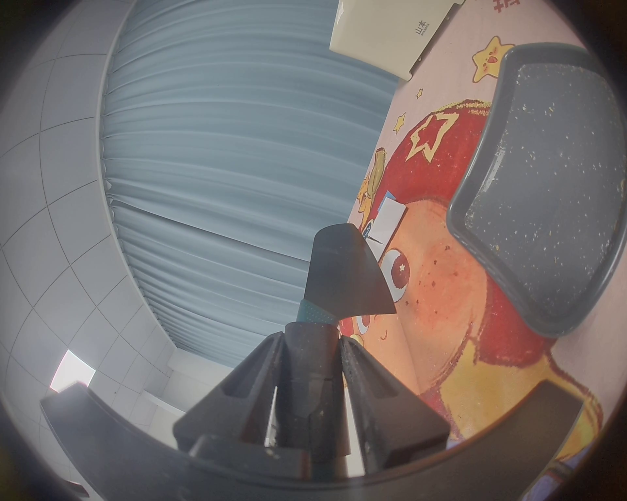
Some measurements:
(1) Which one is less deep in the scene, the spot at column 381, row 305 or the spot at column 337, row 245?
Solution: Of the spot at column 381, row 305 and the spot at column 337, row 245, the camera is closer to the spot at column 381, row 305.
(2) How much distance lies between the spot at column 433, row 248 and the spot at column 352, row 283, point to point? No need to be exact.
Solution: A straight line from the spot at column 433, row 248 to the spot at column 352, row 283 would be 84 millimetres long.
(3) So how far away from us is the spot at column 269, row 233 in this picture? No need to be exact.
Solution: Measured from the camera, the spot at column 269, row 233 is 1046 millimetres away.
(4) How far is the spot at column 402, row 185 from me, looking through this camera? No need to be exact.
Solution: The spot at column 402, row 185 appears at a camera distance of 205 millimetres.
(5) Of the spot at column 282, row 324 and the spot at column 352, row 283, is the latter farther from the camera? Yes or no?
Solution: No
